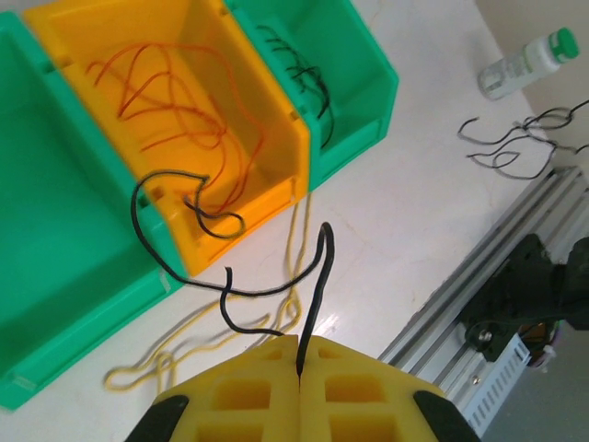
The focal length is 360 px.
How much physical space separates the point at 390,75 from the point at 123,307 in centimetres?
28.4

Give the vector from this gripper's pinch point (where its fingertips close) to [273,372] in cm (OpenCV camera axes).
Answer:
(-0.6, -0.5, -2.2)

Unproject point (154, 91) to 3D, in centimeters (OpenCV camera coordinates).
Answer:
(-11.6, -10.6, 29.6)

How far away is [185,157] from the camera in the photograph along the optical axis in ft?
0.978

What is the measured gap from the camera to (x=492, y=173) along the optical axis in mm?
496

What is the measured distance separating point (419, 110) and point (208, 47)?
0.280 meters

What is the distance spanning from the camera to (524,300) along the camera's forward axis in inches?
16.38

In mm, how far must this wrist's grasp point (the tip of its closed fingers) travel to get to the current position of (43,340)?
184

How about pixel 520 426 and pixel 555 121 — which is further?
pixel 555 121

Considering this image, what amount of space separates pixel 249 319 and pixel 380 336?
0.139 m

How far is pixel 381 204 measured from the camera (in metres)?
0.392

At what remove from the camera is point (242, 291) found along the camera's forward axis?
0.303 metres

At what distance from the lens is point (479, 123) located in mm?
504

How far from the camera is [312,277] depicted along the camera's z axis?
0.336 m

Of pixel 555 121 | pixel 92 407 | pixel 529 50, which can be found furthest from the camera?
pixel 555 121

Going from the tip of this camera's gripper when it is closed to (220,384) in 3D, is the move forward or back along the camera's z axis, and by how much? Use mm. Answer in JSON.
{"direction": "back", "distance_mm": 26}

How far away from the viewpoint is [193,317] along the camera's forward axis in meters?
0.281

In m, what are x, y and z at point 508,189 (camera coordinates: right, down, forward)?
(0.301, -0.044, 0.506)

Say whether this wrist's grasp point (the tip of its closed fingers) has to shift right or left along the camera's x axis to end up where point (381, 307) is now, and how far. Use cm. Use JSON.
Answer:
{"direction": "right", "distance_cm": 8.6}

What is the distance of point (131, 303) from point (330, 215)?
19.9 cm

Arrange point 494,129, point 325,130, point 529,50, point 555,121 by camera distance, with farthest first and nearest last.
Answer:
1. point 555,121
2. point 494,129
3. point 529,50
4. point 325,130

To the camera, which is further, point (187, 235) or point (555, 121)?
point (555, 121)

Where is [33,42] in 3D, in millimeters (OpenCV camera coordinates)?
(-142, -97, 195)

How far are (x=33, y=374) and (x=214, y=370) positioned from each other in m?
0.189

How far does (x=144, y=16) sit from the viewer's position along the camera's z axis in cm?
24.5

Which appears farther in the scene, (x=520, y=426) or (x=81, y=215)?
(x=520, y=426)

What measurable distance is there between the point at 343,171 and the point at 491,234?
0.784 feet
